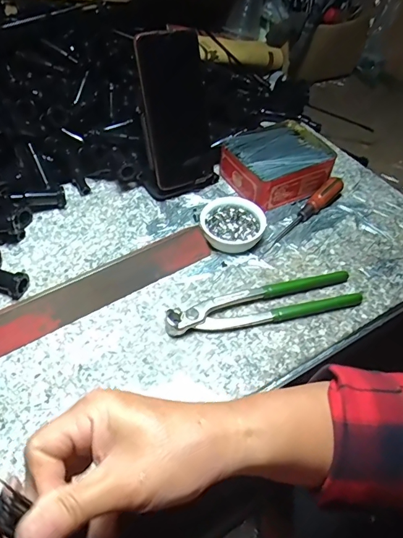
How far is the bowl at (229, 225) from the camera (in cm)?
48.7
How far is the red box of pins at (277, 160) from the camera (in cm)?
55.1
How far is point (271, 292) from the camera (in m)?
0.42
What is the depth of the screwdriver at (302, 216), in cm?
51.0
